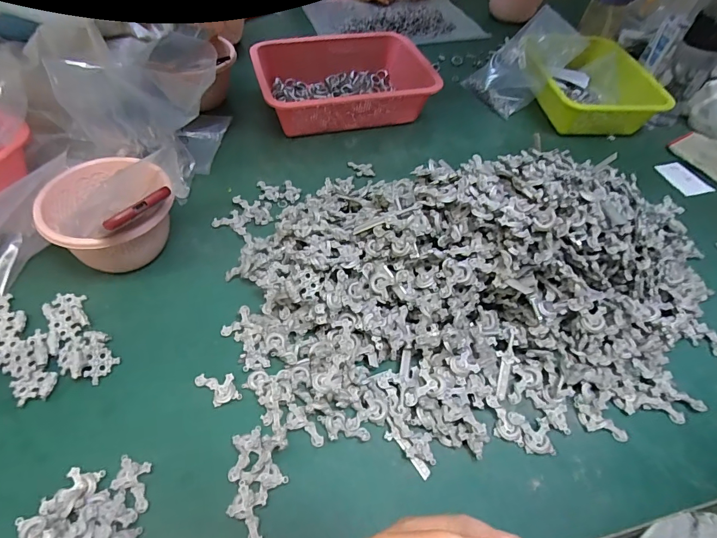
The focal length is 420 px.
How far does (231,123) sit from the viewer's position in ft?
2.415

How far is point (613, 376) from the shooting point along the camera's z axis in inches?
18.60

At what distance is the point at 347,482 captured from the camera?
384 mm

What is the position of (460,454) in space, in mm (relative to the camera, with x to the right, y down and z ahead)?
(95, 175, 412)

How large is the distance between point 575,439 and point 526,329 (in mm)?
113

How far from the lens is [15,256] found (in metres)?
0.485

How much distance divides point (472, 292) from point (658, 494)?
0.794 ft

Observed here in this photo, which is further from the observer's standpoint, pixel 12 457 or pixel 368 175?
pixel 368 175

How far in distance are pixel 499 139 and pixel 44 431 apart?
0.795 meters

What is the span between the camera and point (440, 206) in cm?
45.2

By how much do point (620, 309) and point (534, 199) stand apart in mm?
163

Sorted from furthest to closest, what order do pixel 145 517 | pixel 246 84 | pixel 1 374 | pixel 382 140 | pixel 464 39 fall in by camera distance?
1. pixel 464 39
2. pixel 246 84
3. pixel 382 140
4. pixel 1 374
5. pixel 145 517

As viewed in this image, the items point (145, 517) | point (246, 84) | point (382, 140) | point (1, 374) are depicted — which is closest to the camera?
point (145, 517)

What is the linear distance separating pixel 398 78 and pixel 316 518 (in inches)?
30.91

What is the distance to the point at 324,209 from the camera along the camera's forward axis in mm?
553

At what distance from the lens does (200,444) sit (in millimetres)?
391

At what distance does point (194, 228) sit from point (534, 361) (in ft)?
1.492

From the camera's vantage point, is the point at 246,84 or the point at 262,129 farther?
the point at 246,84

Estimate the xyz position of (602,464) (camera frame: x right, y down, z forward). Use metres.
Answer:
(0.227, 0.183, 0.420)

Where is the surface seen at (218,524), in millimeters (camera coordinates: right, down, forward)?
(-119, 216, 351)

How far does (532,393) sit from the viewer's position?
45.7 cm

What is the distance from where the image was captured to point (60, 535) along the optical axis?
30.5cm

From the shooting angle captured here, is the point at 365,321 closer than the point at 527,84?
Yes
